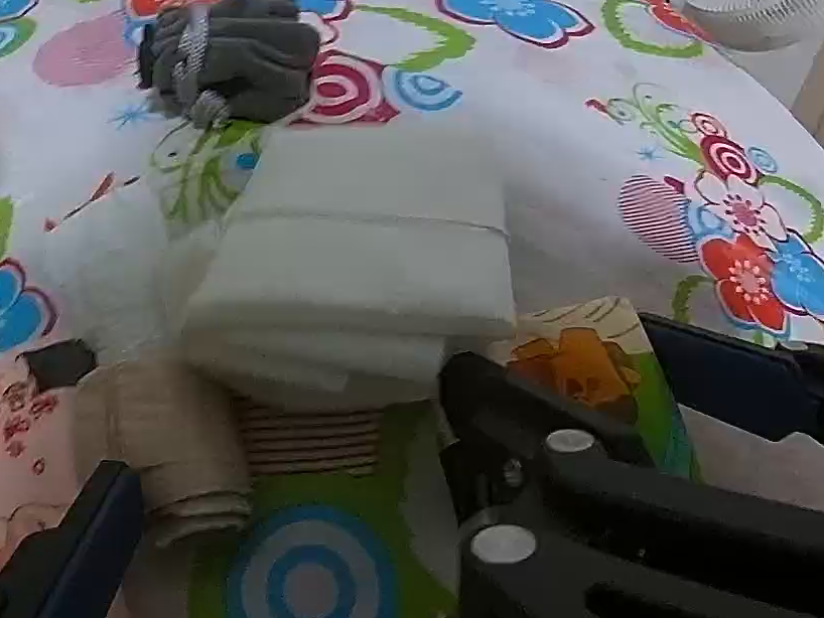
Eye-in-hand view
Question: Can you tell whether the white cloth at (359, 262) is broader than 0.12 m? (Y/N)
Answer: N

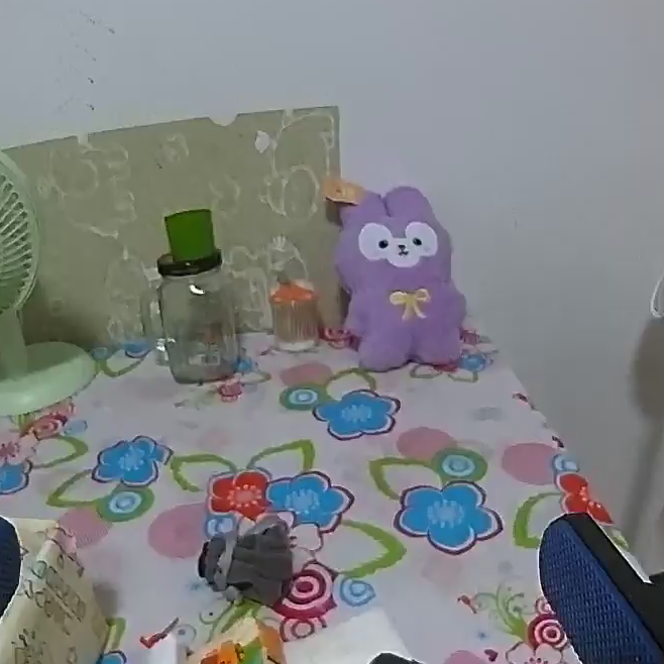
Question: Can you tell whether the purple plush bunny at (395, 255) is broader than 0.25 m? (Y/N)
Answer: N

